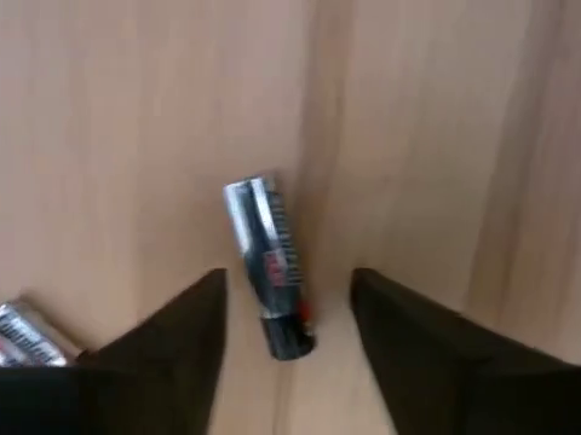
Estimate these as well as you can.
Input: The gripper should point straight at the silvery battery at (268,256). How far must it move in each in-plane direction?
Output: left by 0.7 centimeters, then up by 1.8 centimeters
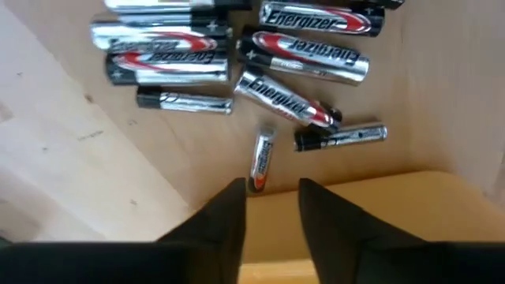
Input: The gripper should point straight at the small battery at (262,158). How far must it move in each in-plane direction?
Output: left by 0.6 centimeters, then up by 0.1 centimeters
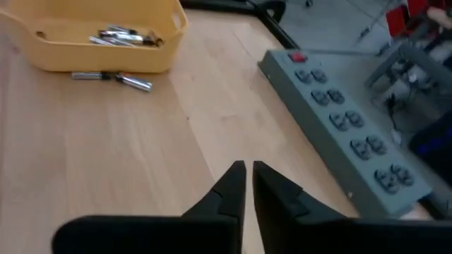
Input: The gripper should point straight at the yellow tray at (106,46). How far must it move in each in-plane direction?
[A] left by 15.4 centimeters, then up by 5.2 centimeters [B] right by 15.4 centimeters, then down by 5.2 centimeters [C] left by 15.4 centimeters, then down by 5.2 centimeters [D] right by 15.4 centimeters, then up by 5.2 centimeters
Output: A
